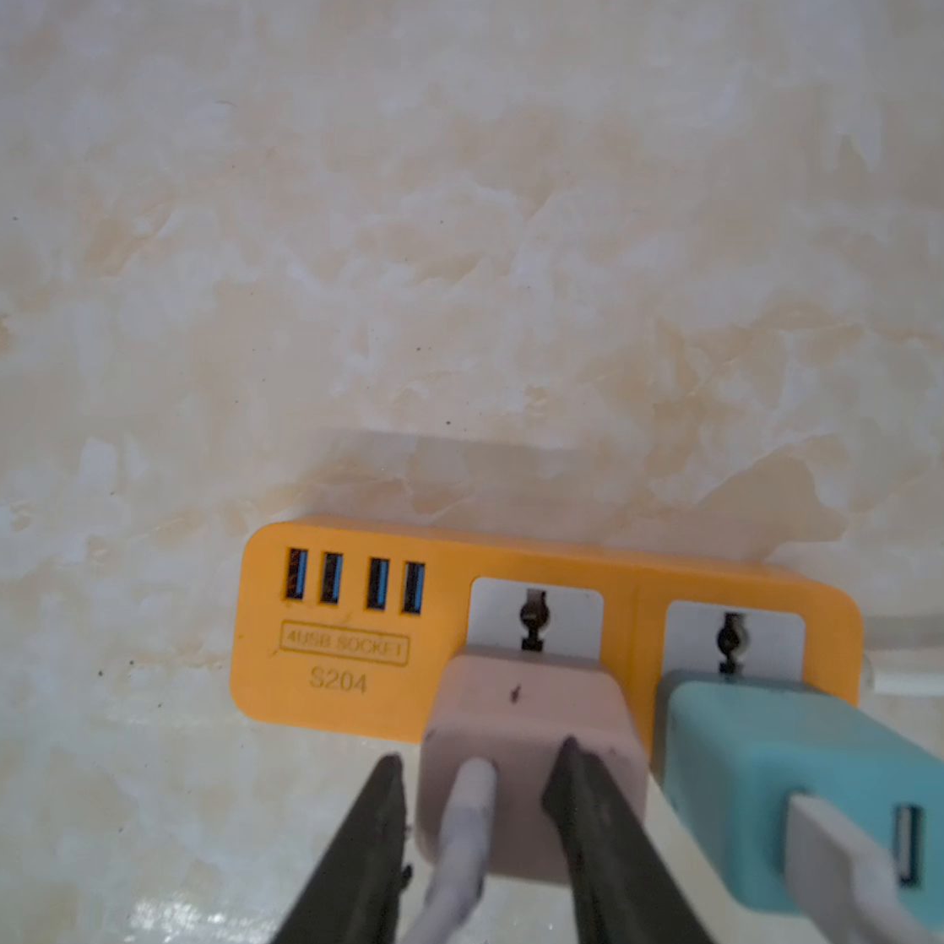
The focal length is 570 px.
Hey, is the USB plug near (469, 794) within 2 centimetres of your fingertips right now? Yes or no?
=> yes
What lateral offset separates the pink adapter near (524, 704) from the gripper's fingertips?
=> right by 0.6 centimetres
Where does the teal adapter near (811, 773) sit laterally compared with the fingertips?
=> right by 5.7 centimetres
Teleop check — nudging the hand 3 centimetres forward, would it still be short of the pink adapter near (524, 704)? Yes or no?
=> no
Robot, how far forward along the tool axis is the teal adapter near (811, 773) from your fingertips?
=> around 0.6 centimetres
